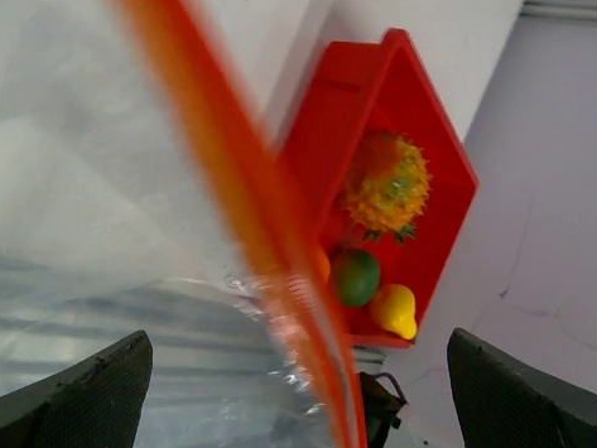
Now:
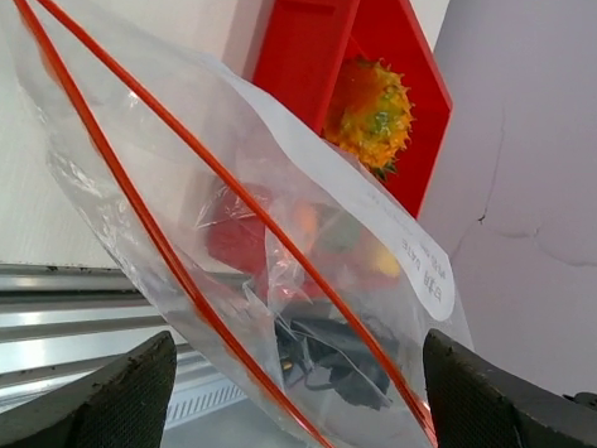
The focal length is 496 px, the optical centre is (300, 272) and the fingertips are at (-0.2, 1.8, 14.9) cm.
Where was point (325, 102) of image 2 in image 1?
[344, 165]
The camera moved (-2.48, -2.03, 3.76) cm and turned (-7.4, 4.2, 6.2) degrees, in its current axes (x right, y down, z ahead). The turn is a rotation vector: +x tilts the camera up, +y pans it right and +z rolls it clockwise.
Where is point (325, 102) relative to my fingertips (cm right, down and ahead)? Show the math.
In image 1: (344, 165)
Lens distortion: small
Corrected for the turn = (344, 165) rotated by (7.4, -4.2, -6.2) degrees = (293, 94)
Shift in x = 293 − 325 = -32 px
Pixels from centre = 293 − 300 = -7 px
Depth = (focal length × move right − pixels from centre × move ahead) ÷ shift = (496 × (-2.48) − (-7) × 3.76) ÷ (-32) = (-1230.08 − (-26.32)) ÷ (-32) = -1203.76 ÷ (-32) = 37.6 cm
Right of the camera = (x − centre x) × depth ÷ focal length = (325 − 300) × 37.6 ÷ 496 = 1.9 cm
Down from the camera = (y − centre y) × depth ÷ focal length = (102 − 272) × 37.6 ÷ 496 = -12.9 cm
Offset = (right, down, depth) − fingertips = (1.9, -12.9, 37.6) − (-0.2, 1.8, 14.9) = (2.1, -14.7, 22.7) cm
Between the fingers? no
